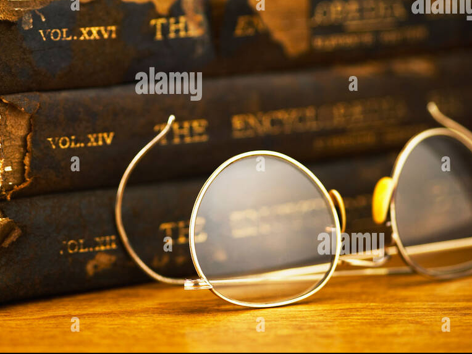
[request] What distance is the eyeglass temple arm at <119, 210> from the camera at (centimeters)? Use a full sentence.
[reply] From where the picture was taken, the eyeglass temple arm at <119, 210> is about 41.3 centimeters away.
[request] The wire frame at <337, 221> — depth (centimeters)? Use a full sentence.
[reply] The wire frame at <337, 221> is at a depth of 41.2 centimeters.
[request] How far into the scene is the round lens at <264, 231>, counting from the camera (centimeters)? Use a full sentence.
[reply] The range from the camera to the round lens at <264, 231> is 43.1 centimeters.
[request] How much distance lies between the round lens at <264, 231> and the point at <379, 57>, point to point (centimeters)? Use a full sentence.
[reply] The distance of the round lens at <264, 231> from the point at <379, 57> is about 6.7 centimeters.
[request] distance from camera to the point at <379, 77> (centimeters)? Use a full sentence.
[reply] The z-distance from the camera to the point at <379, 77> is 45.2 centimeters.
